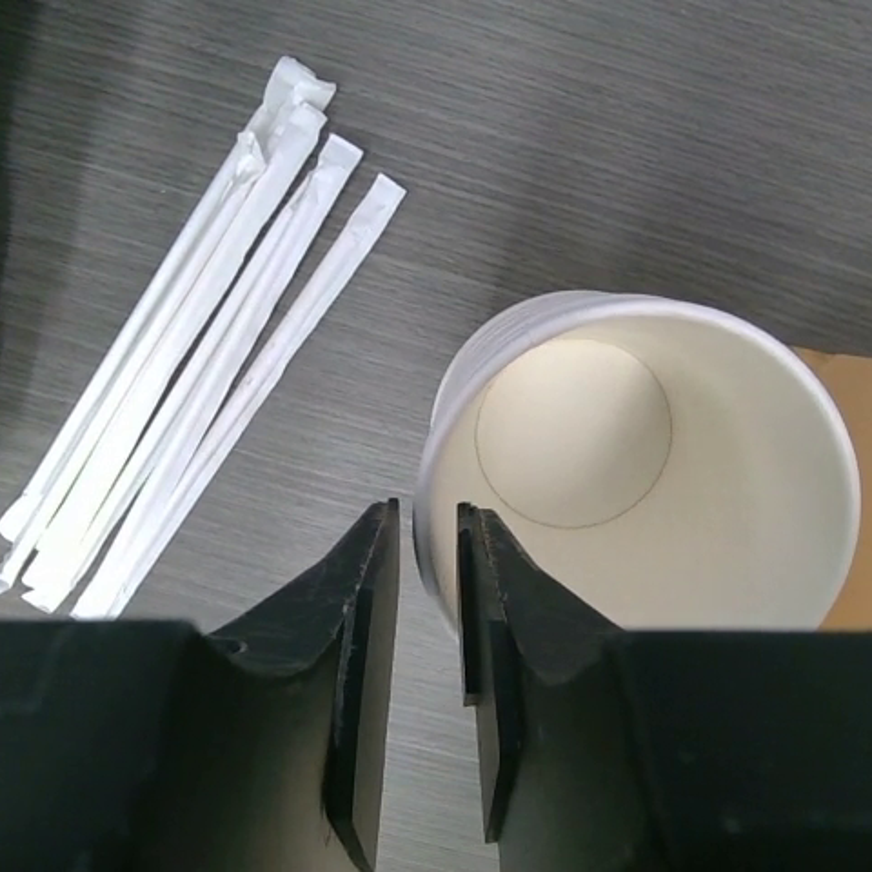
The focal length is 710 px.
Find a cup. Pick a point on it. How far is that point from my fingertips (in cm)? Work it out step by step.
Where the fingertips would meet: pixel (430, 521), depth ~ 14.9 cm
Cup: pixel (656, 449), depth ~ 20.7 cm
Forward = object depth - fingertip depth = 20.7 - 14.9 = 5.8 cm
Right of the fingertips ~ 6.5 cm
Down from the fingertips ~ -1.4 cm
Distance = sqrt(forward**2 + right**2 + down**2) = sqrt(5.8**2 + 6.5**2 + (-1.4)**2) = 8.8 cm
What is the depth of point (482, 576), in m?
0.106
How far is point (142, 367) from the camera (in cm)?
29.6
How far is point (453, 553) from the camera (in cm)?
15.7
